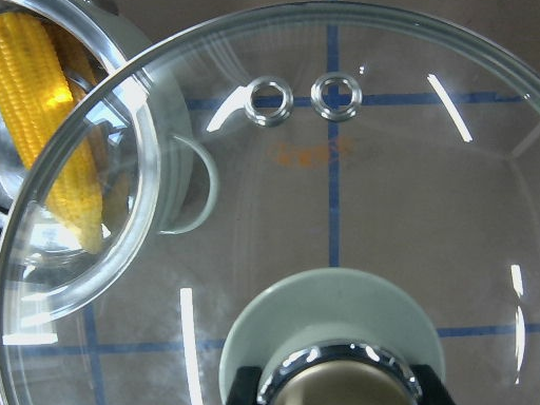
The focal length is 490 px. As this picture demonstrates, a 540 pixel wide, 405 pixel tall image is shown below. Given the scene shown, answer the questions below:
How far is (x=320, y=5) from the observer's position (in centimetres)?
19.3

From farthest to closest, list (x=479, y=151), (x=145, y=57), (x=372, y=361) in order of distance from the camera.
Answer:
(x=479, y=151) → (x=145, y=57) → (x=372, y=361)

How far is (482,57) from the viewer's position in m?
0.190

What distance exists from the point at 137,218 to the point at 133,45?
0.117 metres

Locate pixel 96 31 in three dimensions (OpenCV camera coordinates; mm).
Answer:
(-107, -106, 310)

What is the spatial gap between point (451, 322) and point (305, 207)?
204 mm

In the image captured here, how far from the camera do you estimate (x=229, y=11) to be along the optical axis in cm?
42.8

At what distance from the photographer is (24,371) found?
0.639 feet

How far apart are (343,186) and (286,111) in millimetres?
175

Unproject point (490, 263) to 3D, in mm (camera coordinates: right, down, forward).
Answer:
(221, 61, 473)

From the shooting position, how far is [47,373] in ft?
0.664

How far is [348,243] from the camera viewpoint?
18.94 inches

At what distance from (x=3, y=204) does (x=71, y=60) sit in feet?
0.470

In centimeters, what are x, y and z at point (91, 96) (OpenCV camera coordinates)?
(-7.7, -4.6, 21.6)

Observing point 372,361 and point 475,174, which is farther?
point 475,174

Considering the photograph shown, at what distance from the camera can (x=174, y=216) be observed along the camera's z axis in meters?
0.369

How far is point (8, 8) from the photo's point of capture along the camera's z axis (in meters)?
0.346

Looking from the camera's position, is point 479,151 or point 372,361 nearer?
point 372,361

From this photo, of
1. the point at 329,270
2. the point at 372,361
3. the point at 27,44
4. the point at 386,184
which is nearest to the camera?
the point at 372,361

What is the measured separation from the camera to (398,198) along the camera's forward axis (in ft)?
1.507

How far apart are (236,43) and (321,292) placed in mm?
114

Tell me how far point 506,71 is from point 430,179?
25.8 centimetres
